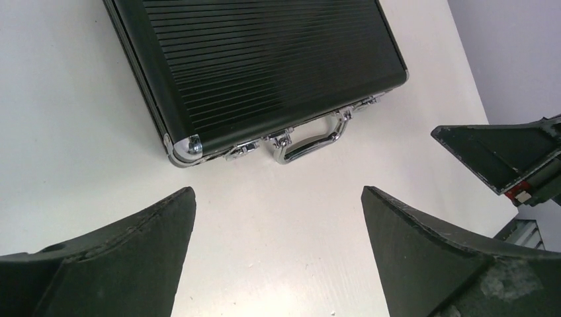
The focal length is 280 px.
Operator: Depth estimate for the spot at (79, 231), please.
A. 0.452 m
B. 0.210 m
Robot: B.
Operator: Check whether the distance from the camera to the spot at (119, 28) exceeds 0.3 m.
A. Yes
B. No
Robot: B.
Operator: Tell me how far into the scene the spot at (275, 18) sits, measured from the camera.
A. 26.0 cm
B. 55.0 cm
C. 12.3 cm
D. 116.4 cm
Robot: A.
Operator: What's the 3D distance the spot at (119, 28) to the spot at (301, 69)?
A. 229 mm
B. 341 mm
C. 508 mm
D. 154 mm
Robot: D.
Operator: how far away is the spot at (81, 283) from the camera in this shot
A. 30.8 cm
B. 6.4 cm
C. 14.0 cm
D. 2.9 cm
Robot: B.
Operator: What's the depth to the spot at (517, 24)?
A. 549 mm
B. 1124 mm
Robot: A.
